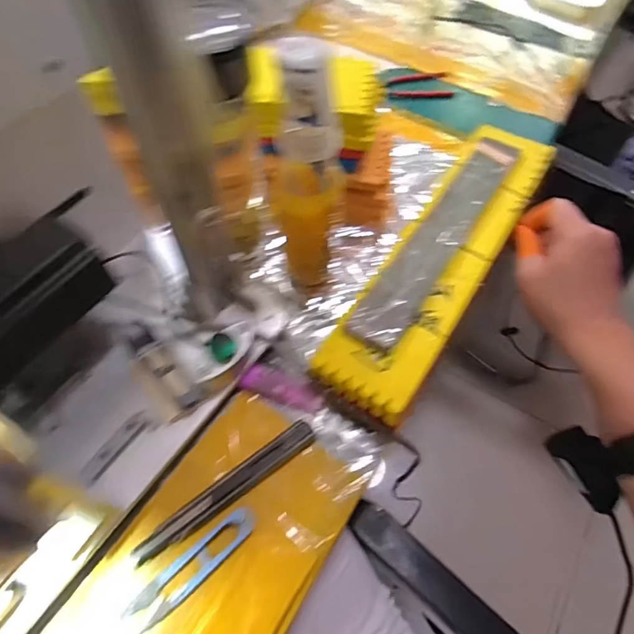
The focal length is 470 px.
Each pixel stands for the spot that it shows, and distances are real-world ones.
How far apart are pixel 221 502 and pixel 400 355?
170 mm

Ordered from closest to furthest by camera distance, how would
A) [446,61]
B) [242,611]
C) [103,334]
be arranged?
1. [242,611]
2. [103,334]
3. [446,61]

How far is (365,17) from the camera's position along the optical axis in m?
0.72

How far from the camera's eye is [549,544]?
1.17 m

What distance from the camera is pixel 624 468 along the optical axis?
1.275ft

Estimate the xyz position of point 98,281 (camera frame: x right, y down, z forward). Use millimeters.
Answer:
(-155, -25, 331)

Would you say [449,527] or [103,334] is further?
[449,527]

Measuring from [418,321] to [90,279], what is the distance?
0.25m

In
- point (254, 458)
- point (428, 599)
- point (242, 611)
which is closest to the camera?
point (242, 611)

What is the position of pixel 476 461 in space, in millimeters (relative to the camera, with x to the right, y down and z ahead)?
(436, 397, 1284)

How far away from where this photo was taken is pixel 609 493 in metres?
0.40

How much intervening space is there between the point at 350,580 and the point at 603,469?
0.26 meters

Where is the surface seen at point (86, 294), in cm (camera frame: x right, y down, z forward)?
(-16.1, -1.5, 32.7)

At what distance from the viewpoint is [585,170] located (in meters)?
0.71

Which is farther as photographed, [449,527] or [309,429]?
[449,527]

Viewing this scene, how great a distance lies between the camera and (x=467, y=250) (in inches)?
16.71

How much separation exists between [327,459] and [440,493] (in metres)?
1.06

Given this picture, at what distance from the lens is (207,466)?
353 mm

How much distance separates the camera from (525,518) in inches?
47.75

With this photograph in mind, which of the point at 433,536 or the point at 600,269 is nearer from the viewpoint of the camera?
the point at 600,269

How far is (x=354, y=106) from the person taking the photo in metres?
0.41

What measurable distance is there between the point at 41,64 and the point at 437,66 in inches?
21.43

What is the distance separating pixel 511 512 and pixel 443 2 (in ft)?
3.82
